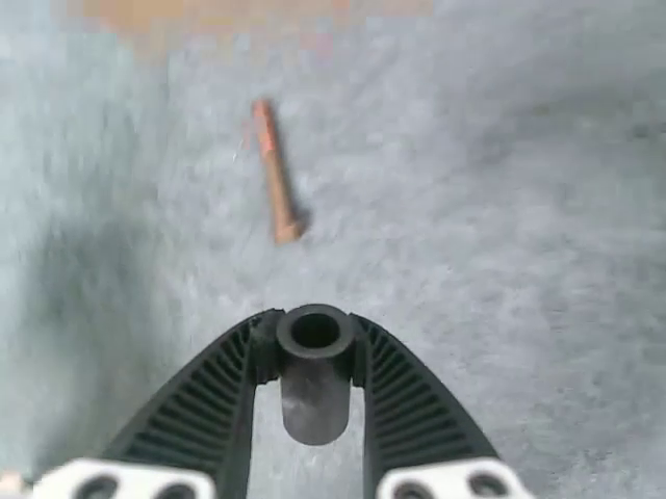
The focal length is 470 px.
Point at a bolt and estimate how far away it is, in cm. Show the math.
Location: (275, 172)
Edges: (265, 99), (290, 242)
Span in pixels = sqrt((290 - 265)^2 + (242 - 99)^2) = 145 px
Actual span: about 8.0 cm
Distance = focal length * actual span / span in pixels = 470 * 8.0 / 145 = 25.9 cm
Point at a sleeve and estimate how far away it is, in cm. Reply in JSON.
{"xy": [314, 379], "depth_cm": 11.7}
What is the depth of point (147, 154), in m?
0.269
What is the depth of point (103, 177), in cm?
27.2
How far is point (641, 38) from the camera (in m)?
0.239
